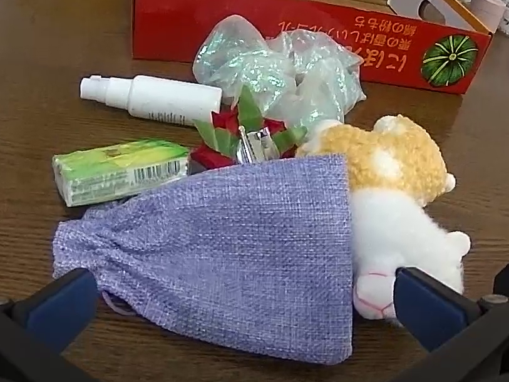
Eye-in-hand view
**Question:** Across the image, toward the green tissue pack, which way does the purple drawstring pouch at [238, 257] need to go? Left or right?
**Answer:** left

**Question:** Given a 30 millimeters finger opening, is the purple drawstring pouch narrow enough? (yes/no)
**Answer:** No.

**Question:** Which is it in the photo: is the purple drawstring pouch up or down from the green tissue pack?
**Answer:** down

